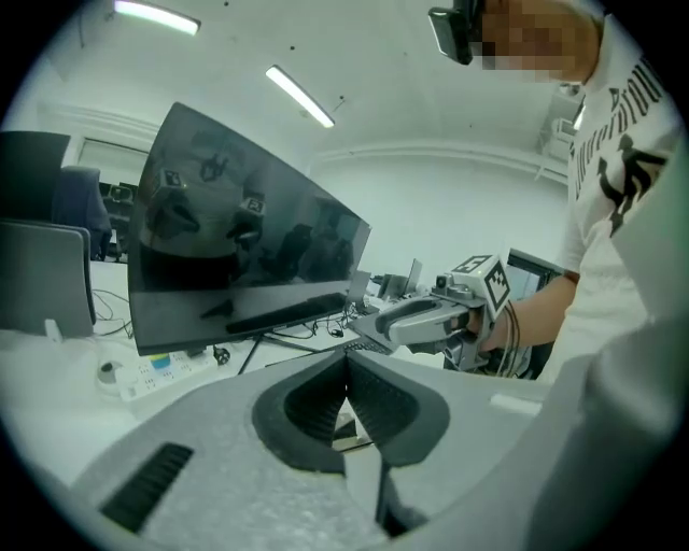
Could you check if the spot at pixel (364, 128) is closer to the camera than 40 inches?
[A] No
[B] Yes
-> A
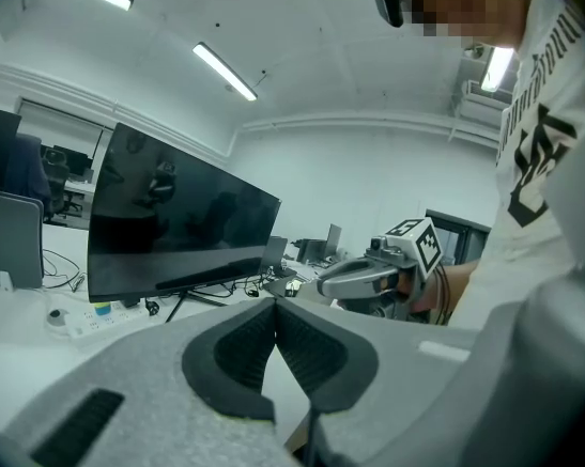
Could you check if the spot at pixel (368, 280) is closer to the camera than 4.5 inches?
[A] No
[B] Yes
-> A
